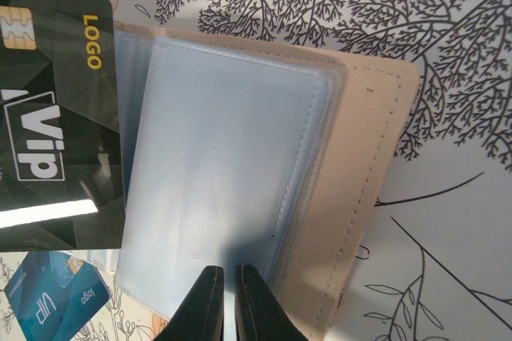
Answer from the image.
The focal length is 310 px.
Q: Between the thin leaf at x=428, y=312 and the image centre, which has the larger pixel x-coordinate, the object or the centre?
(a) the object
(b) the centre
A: a
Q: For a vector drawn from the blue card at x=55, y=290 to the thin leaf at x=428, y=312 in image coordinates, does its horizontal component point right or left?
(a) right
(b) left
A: a
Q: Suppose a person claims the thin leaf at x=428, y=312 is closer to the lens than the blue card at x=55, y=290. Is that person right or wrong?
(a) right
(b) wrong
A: a
